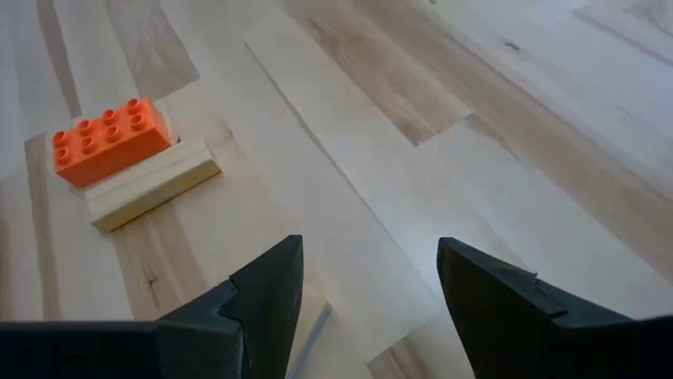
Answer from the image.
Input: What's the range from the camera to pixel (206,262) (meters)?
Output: Around 0.182 meters.
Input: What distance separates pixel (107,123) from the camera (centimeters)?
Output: Around 21.4 centimeters.
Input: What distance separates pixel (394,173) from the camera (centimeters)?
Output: Around 19.3 centimeters.
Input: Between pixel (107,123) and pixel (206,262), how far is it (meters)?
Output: Around 0.115 meters.
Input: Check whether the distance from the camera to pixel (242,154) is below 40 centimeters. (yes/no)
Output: Yes.
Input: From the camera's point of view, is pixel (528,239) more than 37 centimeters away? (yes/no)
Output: No.
